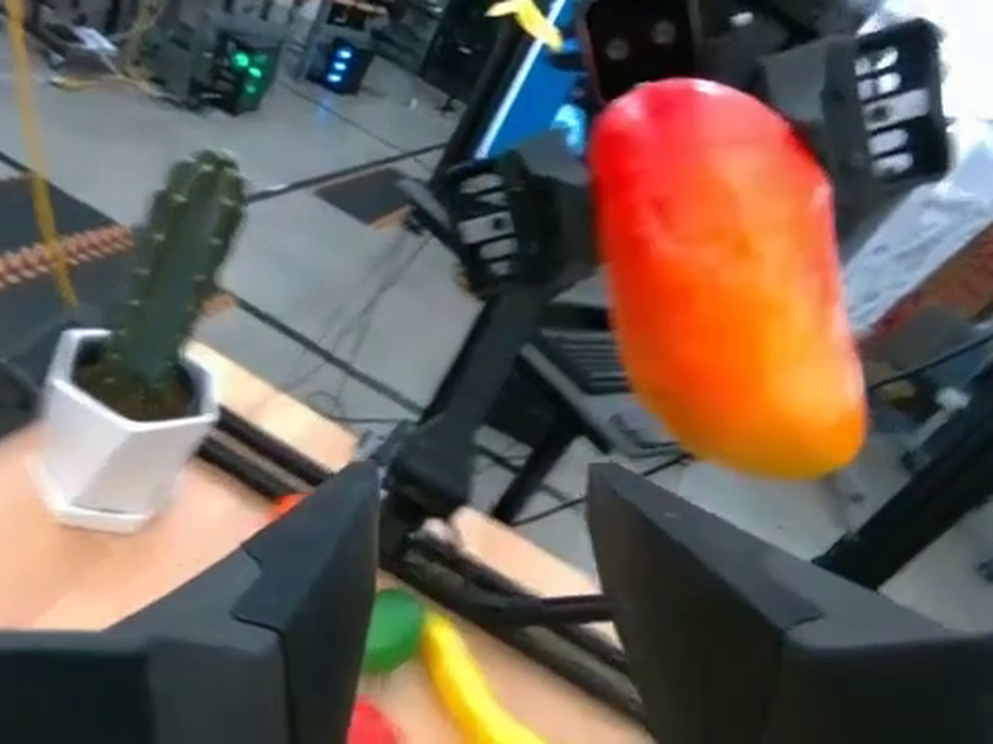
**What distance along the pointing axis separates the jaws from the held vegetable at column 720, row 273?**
7.6 centimetres.

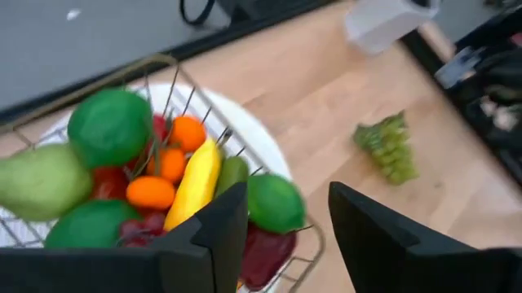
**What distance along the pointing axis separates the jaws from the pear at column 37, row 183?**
9.5 centimetres.

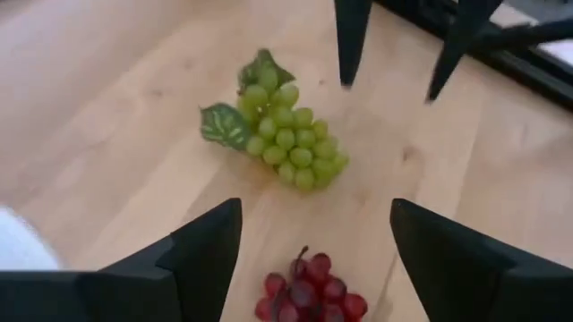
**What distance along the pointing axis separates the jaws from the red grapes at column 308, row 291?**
7.3 centimetres.

